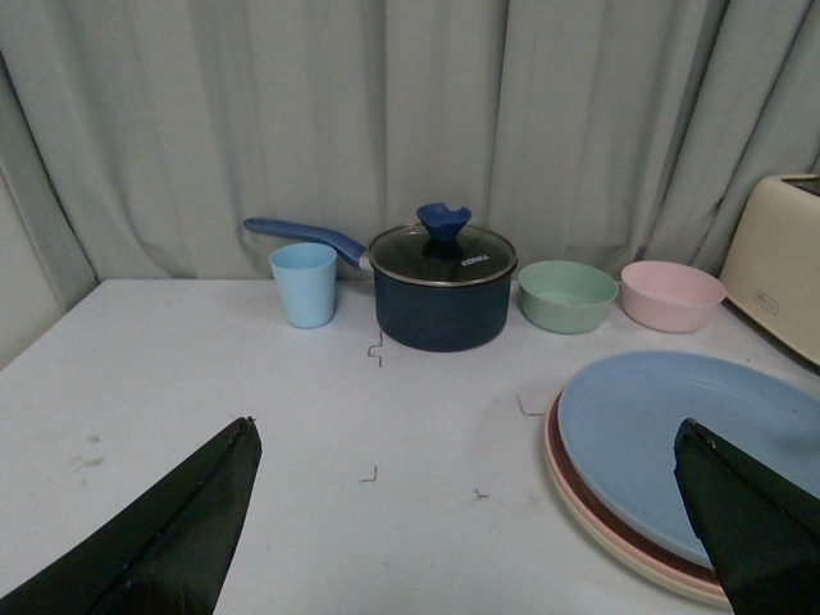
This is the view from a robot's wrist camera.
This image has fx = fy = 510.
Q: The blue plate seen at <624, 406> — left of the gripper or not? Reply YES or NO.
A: NO
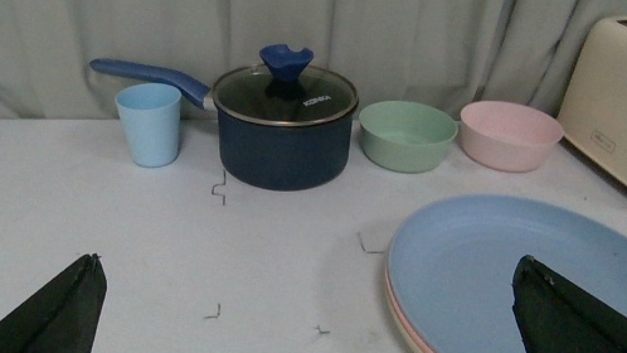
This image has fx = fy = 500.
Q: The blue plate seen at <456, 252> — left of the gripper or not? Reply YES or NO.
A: NO
